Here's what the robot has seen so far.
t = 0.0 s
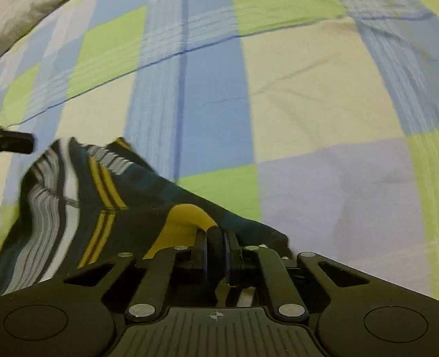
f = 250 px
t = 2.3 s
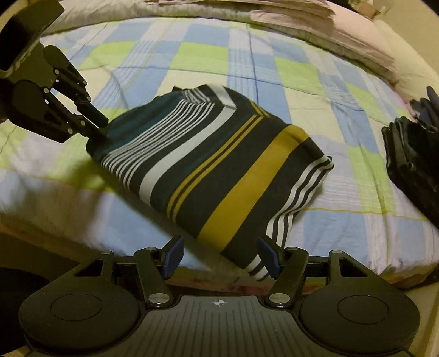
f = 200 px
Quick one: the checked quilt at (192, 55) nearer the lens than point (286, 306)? no
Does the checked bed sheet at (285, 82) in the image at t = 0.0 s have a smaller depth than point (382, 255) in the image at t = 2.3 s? yes
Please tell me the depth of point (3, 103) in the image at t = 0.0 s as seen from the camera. approx. 37.1 centimeters
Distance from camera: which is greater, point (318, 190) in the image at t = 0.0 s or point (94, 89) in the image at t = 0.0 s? point (94, 89) in the image at t = 0.0 s
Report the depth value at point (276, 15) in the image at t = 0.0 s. approx. 23.5 centimeters
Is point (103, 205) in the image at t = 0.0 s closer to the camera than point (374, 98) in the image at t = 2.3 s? yes
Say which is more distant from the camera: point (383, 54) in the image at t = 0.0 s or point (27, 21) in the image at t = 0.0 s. point (27, 21) in the image at t = 0.0 s
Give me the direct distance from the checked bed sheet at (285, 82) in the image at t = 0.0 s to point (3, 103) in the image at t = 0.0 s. approx. 54.3 centimeters
